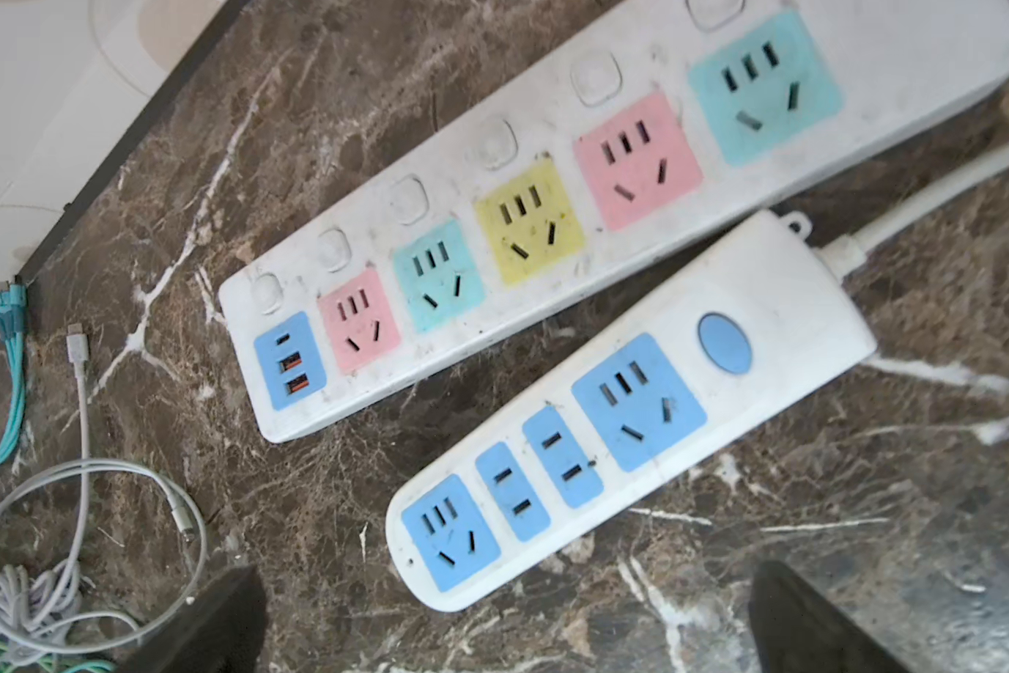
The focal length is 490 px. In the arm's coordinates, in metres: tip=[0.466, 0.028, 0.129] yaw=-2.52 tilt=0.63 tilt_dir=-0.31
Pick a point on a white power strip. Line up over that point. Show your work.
White power strip: at (839, 24)
Spot straight below the gripper: (602, 465)
Gap right in the picture ≈ 0.073 m
Gap up in the picture ≈ 0.131 m
Picture right, in the arm's axes = (cos(yaw), sin(yaw)) = (cos(-2.52), sin(-2.52)) = (-0.813, -0.582)
Picture up, in the arm's axes = (-sin(yaw), cos(yaw)) = (0.582, -0.813)
Move = gap right · picture right + gap up · picture up = 0.073 · (-0.813, -0.582) + 0.131 · (0.582, -0.813) = (0.017, -0.149) m
Goal = tip + move = (0.466, 0.028) + (0.017, -0.149) = (0.483, -0.121) m
Length of the move = √(0.017² + (-0.149)²) = 0.150 m
Lined up to begin with (within 0.02 m)? 0.150 ≥ 0.02, so no
